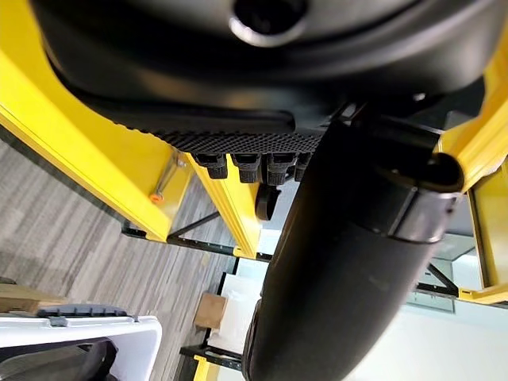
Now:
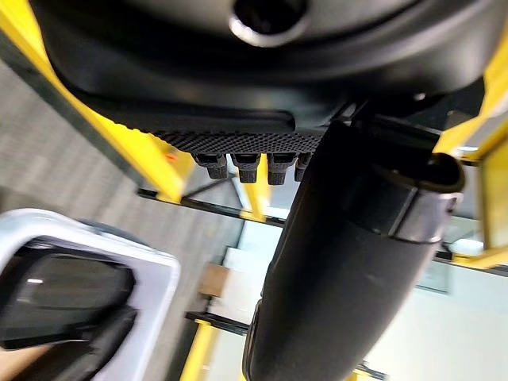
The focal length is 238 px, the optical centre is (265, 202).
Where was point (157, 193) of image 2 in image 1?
[144, 232]
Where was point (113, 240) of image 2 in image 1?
[81, 324]
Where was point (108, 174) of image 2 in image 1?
[92, 217]
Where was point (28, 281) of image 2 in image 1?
out of view
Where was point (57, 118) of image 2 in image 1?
[35, 168]
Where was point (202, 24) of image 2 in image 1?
on the gripper
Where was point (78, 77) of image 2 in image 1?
on the gripper
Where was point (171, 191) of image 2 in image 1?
[159, 231]
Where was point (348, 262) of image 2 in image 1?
on the gripper
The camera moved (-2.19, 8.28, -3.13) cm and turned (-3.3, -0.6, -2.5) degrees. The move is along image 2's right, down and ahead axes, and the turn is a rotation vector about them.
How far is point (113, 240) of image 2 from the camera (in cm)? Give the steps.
Same point in image 1: (81, 324)
Lens distortion: small
Without the rotation = (81, 324) rotated by (3.3, 0.6, 2.5) degrees = (85, 299)
Shift in y = 299 - 240 = 59 px
Pixels from centre = 299 - 202 = 97 px
Depth = (focal length × move down - pixels from centre × move ahead) / shift = (238 × 8.28 - 97 × (-3.13)) / 59 = (1970.64 - (-303.61)) / 59 = 2274.25 / 59 = 38.5 cm
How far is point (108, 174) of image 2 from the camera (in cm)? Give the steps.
Same point in image 1: (92, 217)
Lens distortion: small
Without the rotation = (92, 217) rotated by (3.3, 0.6, 2.5) degrees = (96, 196)
Shift in y = 196 - 174 = 22 px
Pixels from centre = 196 - 202 = -6 px
Depth = (focal length × move down - pixels from centre × move ahead) / shift = (238 × 8.28 - (-6) × (-3.13)) / 22 = (1970.64 - 18.78) / 22 = 1951.86 / 22 = 88.7 cm
